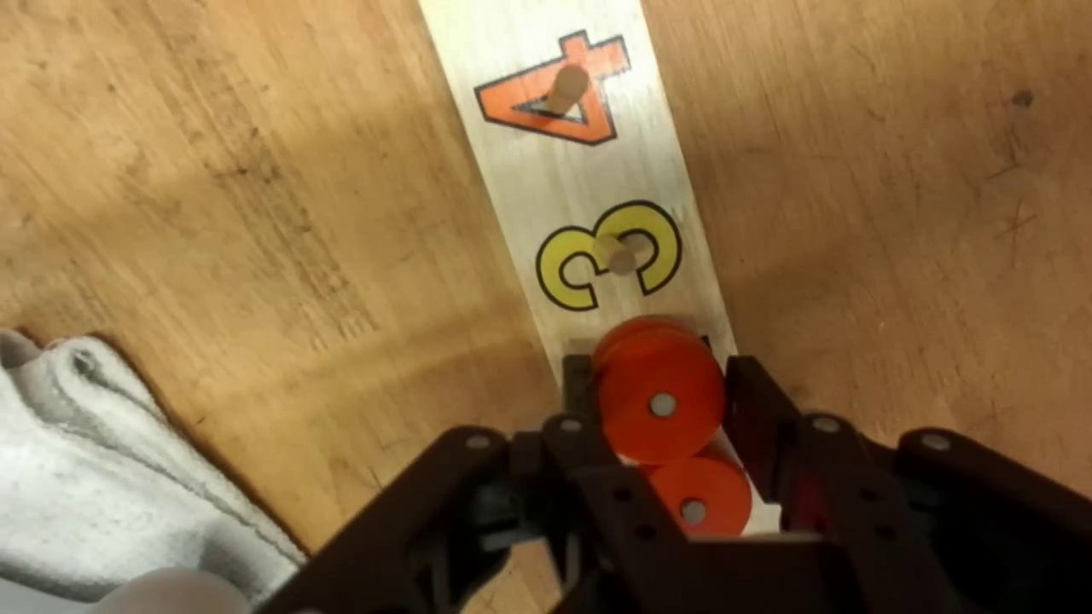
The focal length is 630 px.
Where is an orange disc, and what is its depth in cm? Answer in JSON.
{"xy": [658, 376], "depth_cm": 16.5}
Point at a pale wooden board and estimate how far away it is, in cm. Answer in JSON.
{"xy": [559, 180], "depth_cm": 18.1}
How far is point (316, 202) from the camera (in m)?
0.183
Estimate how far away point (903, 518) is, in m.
0.091
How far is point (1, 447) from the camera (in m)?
0.177
